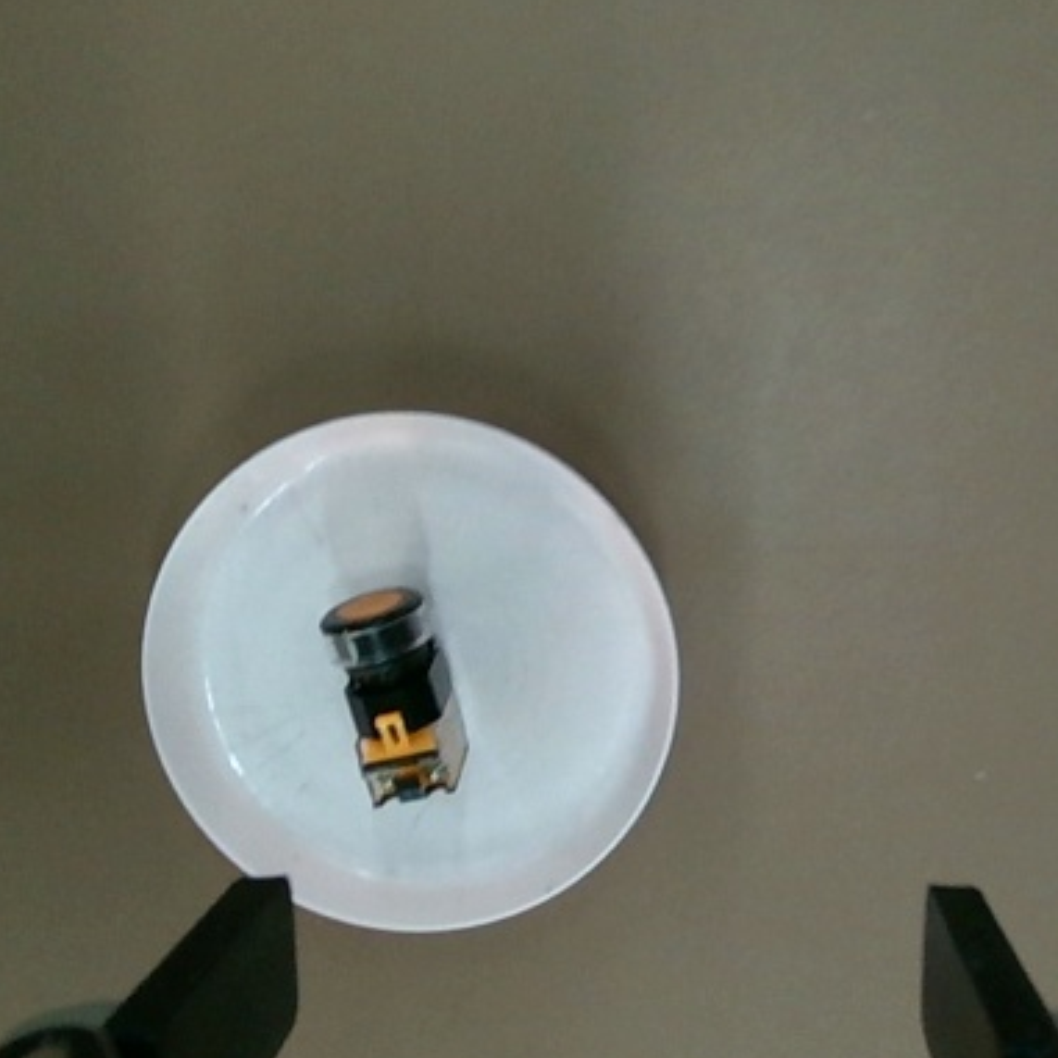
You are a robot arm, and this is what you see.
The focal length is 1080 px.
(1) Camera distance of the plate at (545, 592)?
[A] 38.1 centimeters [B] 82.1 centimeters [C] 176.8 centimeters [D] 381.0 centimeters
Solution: [A] 38.1 centimeters
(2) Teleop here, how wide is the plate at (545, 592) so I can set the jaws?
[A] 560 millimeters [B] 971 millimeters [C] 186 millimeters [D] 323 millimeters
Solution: [C] 186 millimeters
